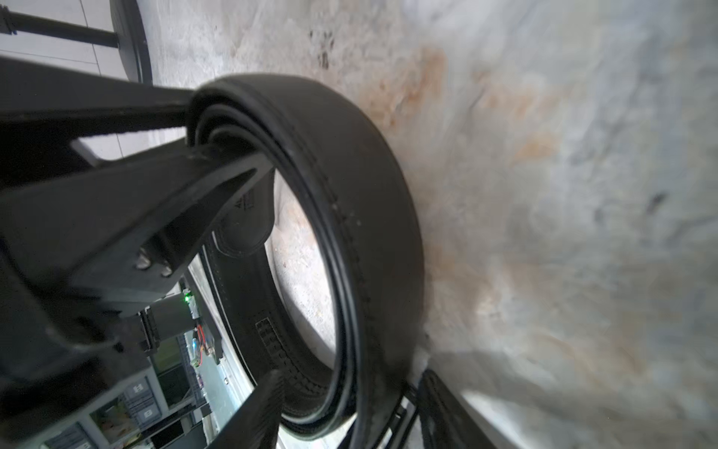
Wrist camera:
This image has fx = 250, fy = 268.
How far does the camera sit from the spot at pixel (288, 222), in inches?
Looks like 6.0 inches.
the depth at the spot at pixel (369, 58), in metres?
Around 0.087 metres.
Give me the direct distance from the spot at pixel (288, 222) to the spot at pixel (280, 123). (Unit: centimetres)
approx 8.9 centimetres
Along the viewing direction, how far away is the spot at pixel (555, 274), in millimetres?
61 millimetres or so.
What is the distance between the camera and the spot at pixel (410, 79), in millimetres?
The spot at pixel (410, 79) sits about 78 millimetres away.
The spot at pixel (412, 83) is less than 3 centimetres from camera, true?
No
